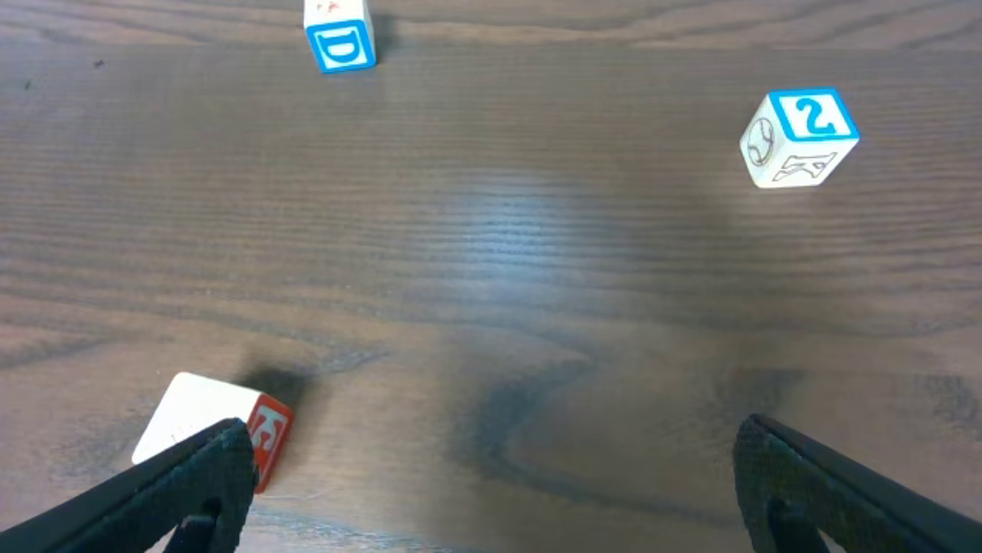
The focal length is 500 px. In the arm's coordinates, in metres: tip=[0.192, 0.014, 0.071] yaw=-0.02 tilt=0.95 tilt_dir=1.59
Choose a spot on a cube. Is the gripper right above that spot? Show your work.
Cube: pixel (800, 139)
Spot straight below the gripper: (496, 500)
Offset right in the image ≈ 0.122 m
Offset up in the image ≈ 0.130 m
Image right, in the arm's axes = (cos(yaw), sin(yaw)) = (cos(-0.02), sin(-0.02)) = (1.000, -0.020)
Image up, in the arm's axes = (-sin(yaw), cos(yaw)) = (0.020, 1.000)
Move = offset right × image right + offset up × image up = 0.122 × (1.000, -0.020) + 0.130 × (0.020, 1.000) = (0.125, 0.128) m
Goal = tip + move = (0.192, 0.014) + (0.125, 0.128) = (0.317, 0.142) m
Length of the move = √(0.125² + 0.128²) = 0.179 m
Lined up (within 0.02 m)? 0.179 ≥ 0.02, so no
